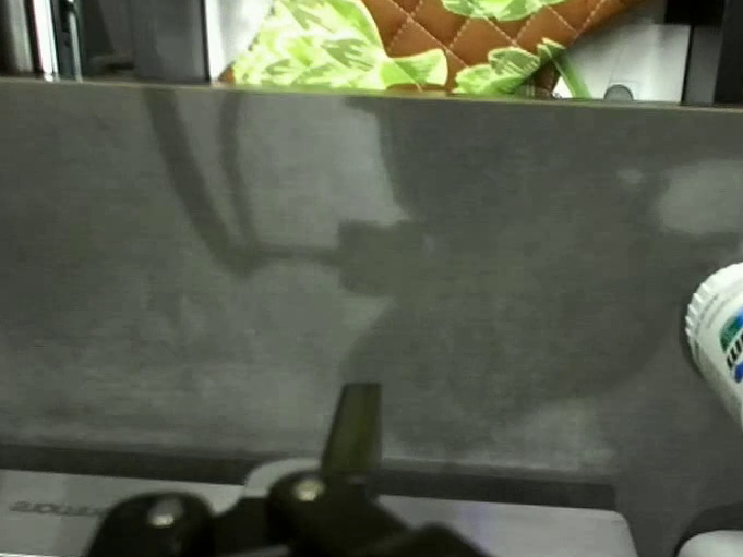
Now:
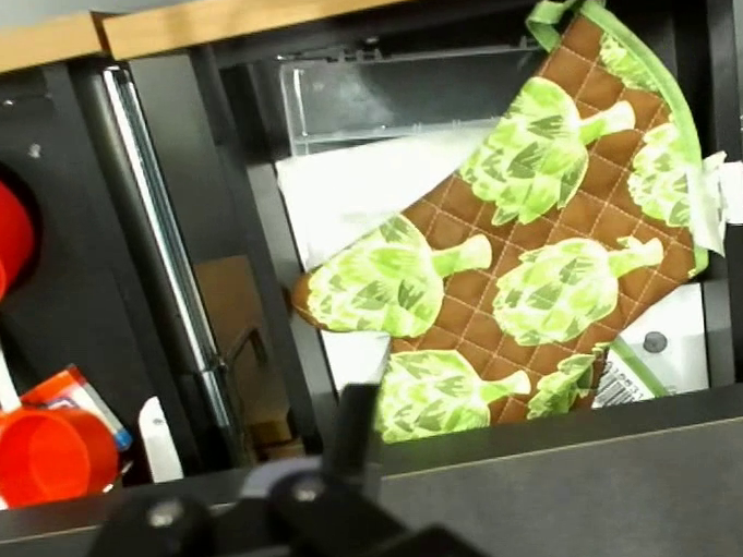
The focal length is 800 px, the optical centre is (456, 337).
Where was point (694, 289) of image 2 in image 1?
[682, 32]
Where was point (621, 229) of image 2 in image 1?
out of view
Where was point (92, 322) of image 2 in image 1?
out of view
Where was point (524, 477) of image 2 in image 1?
[403, 132]
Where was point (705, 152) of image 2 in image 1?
out of view
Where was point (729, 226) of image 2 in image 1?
out of view
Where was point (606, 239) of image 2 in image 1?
out of view
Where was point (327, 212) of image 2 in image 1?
out of view
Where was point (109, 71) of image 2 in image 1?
out of view
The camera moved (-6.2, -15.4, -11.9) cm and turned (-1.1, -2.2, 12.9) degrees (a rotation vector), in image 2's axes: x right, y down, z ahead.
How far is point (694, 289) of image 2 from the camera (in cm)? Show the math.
In image 1: (682, 32)
Lens distortion: small
Corrected for the turn = (682, 32) rotated by (1.1, 2.2, -12.9) degrees = (640, -36)
Shift in y = -36 − 289 = -325 px
Pixels from centre = -36 − 337 = -373 px
Depth = (focal length × move down − pixels from centre × move ahead) ÷ shift = (800 × (-15.4) − (-373) × (-11.9)) ÷ (-325) = (-12320 − 4438.7) ÷ (-325) = -16758.7 ÷ (-325) = 51.6 cm
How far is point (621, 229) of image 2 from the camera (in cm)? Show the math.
In image 1: out of view, so can't triangulate
Estimated depth ≈ 45.5 cm
